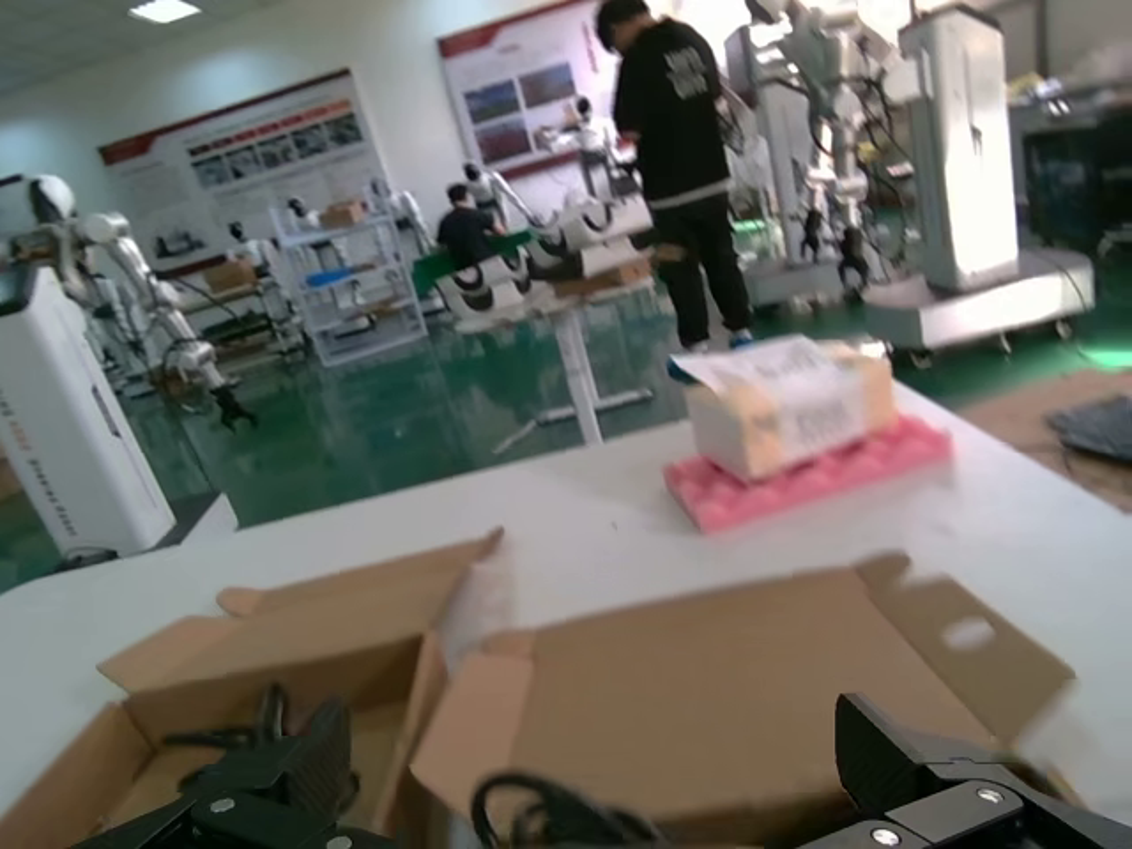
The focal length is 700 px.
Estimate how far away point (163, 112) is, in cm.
585.7
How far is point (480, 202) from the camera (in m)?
5.648
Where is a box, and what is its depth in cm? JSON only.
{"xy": [681, 711], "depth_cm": 37.2}
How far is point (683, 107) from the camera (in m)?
2.433
